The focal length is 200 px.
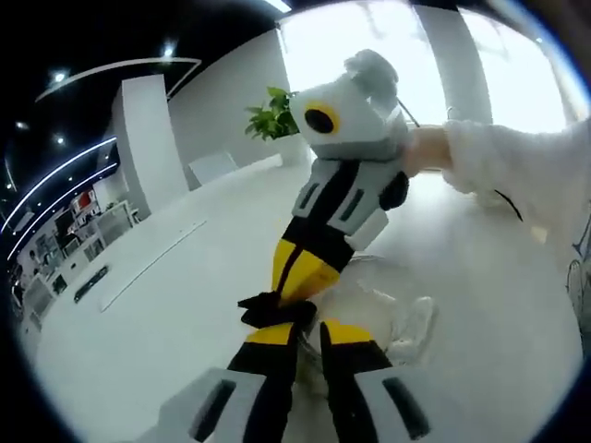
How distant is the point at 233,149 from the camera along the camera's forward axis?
2374 mm

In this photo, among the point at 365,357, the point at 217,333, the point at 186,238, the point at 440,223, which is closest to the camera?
the point at 365,357

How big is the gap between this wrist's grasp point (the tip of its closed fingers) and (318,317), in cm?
1.7

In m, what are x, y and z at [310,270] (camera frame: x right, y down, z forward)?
(0.004, 0.025, 0.125)

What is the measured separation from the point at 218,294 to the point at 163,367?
0.305 ft

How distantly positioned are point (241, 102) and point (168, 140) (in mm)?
1107

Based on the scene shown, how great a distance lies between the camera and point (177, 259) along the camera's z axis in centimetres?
25.1

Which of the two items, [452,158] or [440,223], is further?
[440,223]

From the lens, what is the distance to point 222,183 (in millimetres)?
786

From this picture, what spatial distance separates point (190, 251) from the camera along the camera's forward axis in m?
0.27

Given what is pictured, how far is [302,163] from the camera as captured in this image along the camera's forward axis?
0.74 m

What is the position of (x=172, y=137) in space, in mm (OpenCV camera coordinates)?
(-1807, -1305, 1950)

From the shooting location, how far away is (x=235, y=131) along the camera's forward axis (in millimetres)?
2224

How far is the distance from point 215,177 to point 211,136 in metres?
1.70

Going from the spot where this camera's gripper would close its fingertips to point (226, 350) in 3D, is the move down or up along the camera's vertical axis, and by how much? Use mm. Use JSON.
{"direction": "down", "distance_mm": 34}

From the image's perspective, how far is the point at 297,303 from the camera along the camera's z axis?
133mm

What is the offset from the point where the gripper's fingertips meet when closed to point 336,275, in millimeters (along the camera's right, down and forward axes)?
(24, -22, 2)

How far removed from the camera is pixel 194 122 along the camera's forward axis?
2.27 m

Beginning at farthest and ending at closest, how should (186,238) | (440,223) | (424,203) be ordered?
(186,238)
(424,203)
(440,223)

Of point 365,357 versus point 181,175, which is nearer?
point 365,357

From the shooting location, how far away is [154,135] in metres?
1.70

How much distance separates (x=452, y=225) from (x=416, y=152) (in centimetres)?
10.7

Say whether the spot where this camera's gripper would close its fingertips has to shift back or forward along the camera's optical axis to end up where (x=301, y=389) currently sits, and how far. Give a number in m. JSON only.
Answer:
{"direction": "back", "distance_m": 0.040}

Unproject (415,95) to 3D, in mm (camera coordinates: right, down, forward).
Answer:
(1142, -1427, 1397)

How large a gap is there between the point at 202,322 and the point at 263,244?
0.409 feet

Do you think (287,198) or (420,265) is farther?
(287,198)

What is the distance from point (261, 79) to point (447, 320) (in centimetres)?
262.6
